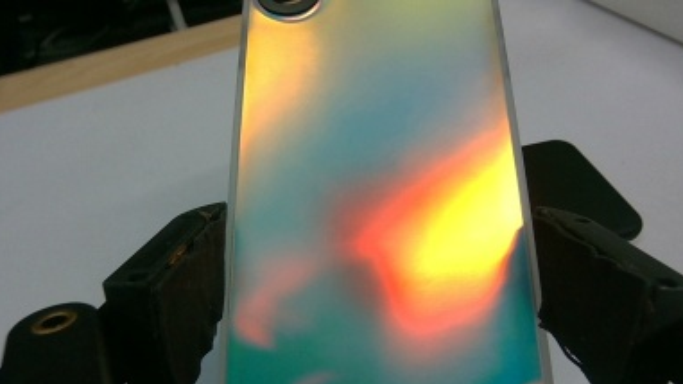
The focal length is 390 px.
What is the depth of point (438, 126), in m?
0.09
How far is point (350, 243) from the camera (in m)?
0.09
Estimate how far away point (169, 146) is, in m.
0.26
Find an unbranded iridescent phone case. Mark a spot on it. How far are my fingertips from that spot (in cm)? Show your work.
Where the fingertips would meet: pixel (375, 241), depth ≈ 11.4 cm
Unbranded iridescent phone case: pixel (382, 336), depth ≈ 8.2 cm
Forward = object depth - fingertip depth = 8.2 - 11.4 = -3.2 cm
Right of the fingertips ≈ -0.1 cm
Down from the fingertips ≈ 1.8 cm
Distance = √(forward² + right² + down²) = √((-3.2)² + (-0.1)² + 1.8²) = 3.7 cm
